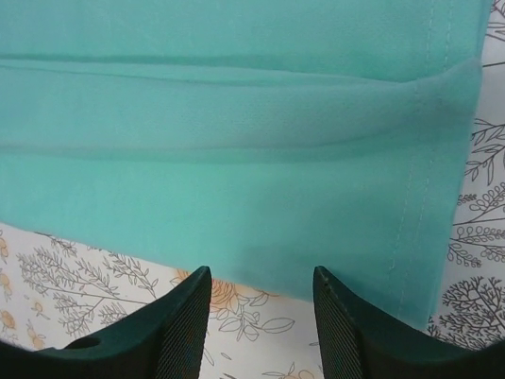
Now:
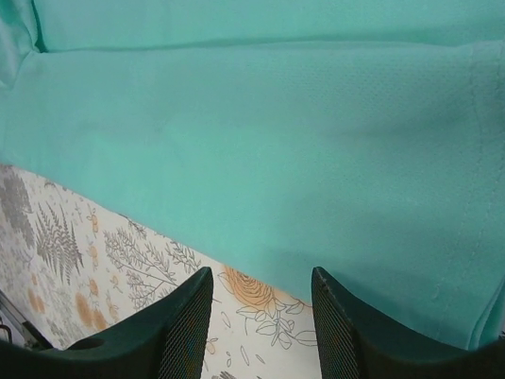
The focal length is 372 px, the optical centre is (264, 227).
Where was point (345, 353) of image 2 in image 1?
on the gripper
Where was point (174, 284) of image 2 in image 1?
[116, 299]
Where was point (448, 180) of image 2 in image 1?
[396, 164]
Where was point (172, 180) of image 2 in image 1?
[106, 189]
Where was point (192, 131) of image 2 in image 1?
[126, 136]
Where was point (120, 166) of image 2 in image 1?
[35, 180]
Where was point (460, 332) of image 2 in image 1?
[417, 293]
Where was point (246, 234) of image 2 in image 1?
[201, 235]
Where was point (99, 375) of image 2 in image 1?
on the gripper
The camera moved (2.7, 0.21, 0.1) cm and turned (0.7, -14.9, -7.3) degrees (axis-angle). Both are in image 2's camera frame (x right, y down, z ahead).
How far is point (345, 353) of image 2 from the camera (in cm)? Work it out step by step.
In image 1: it moves with the camera, so can't triangulate
Depth ~ 8.6 cm
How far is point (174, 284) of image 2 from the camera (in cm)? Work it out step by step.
In image 1: (116, 299)
Lens distortion: small
With the camera's turn undone = (116, 299) rotated by (-0.7, 14.9, 7.3) degrees = (212, 287)
Shift in x = 212 - 174 = 38 px
Pixels from centre = 212 - 264 = -52 px
Depth = (focal length * move right - pixels from centre * move ahead) / shift = (372 * 2.7 - (-52) * 0.1) / 38 = (1004.4 - (-5.2)) / 38 = 1009.6 / 38 = 26.6 cm
